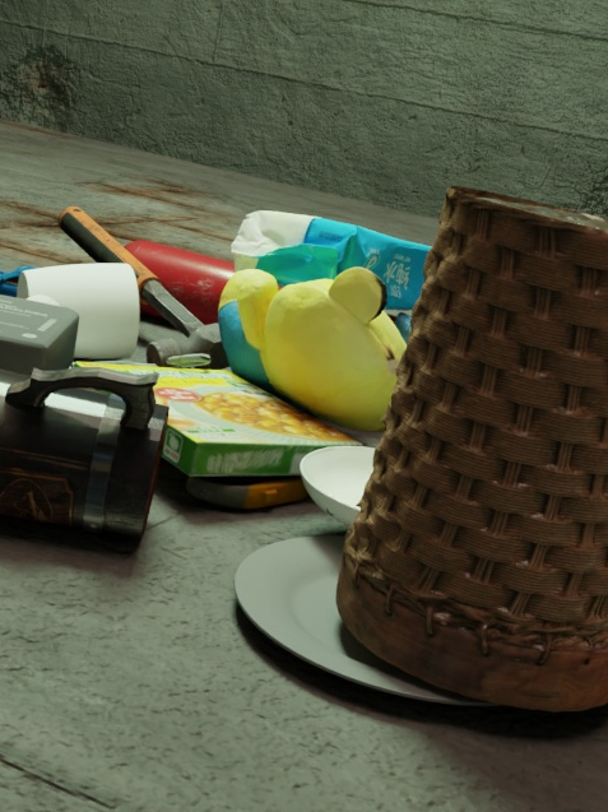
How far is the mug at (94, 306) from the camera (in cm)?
99.1
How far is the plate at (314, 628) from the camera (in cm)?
59.5
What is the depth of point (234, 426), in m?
0.773
